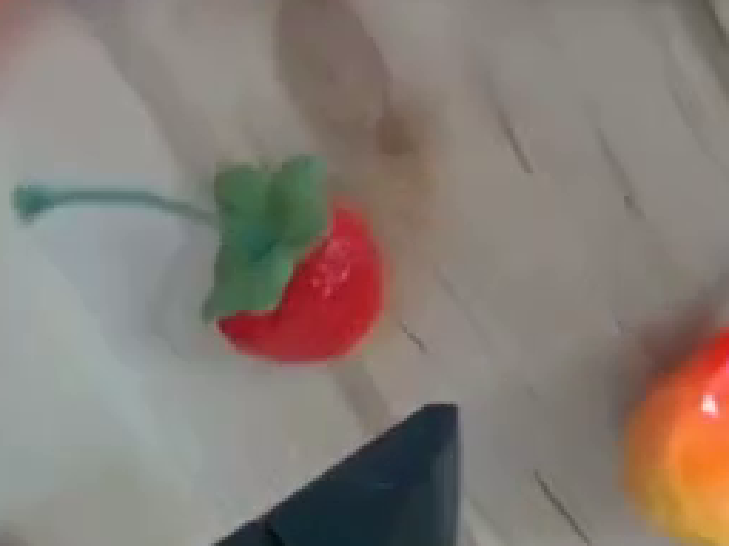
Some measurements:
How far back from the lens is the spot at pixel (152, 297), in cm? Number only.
16.9
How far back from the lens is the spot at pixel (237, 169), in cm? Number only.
15.9
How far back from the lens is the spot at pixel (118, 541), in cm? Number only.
18.4
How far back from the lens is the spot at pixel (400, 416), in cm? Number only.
16.4
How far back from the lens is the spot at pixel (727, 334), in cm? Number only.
14.0
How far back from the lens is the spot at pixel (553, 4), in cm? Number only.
14.0
